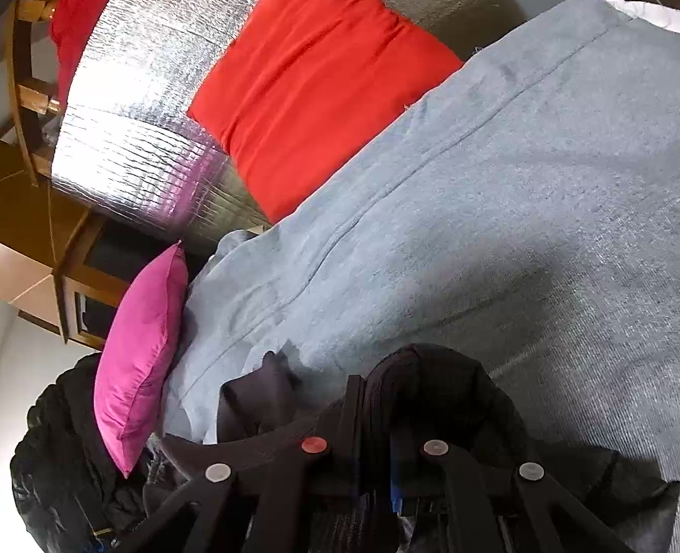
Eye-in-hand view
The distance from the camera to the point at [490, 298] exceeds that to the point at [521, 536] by 0.11 m.
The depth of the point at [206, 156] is 0.67 m.
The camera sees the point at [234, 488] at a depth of 0.06 m.
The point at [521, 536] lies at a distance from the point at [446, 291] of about 0.15 m.
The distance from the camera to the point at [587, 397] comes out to 0.10 m.
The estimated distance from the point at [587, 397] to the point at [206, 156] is 0.80 m.
